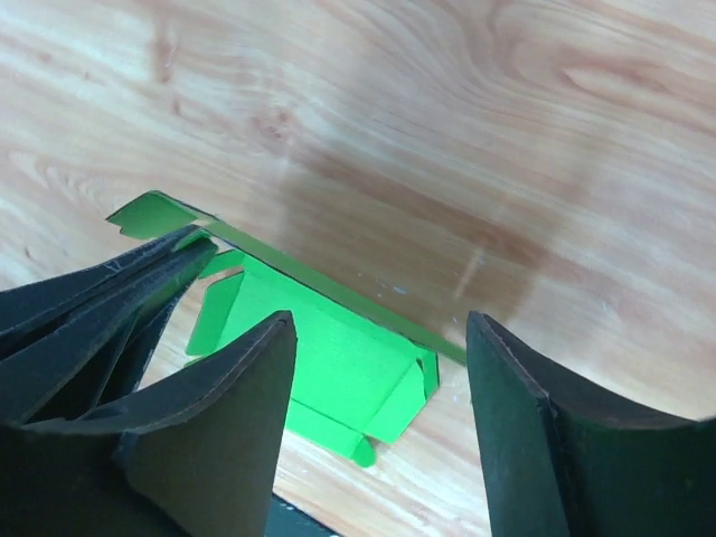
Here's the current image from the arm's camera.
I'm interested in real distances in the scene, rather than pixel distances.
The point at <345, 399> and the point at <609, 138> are 22.4 cm apart.
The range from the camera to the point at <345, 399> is 32.6 cm.
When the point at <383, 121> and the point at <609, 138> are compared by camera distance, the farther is the point at <383, 121>.
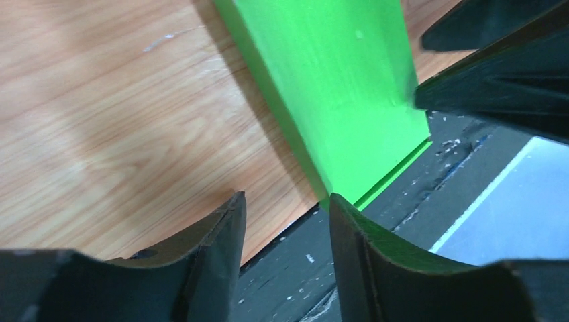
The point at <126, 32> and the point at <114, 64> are 1.3 cm apart.
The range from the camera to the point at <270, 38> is 11.4 cm.
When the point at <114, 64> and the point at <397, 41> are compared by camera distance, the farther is the point at <397, 41>.
